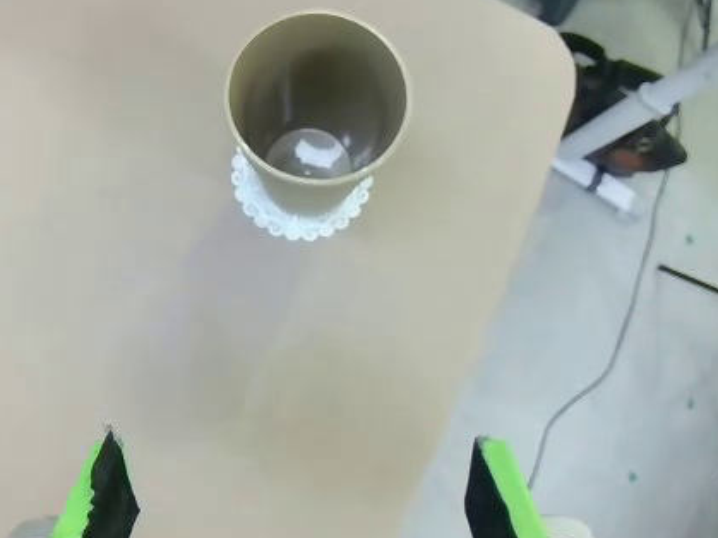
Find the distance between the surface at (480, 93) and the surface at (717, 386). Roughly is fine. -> 1.34m
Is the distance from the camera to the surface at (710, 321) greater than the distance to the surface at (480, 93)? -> yes
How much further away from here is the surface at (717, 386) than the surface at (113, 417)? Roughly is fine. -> 1.00m
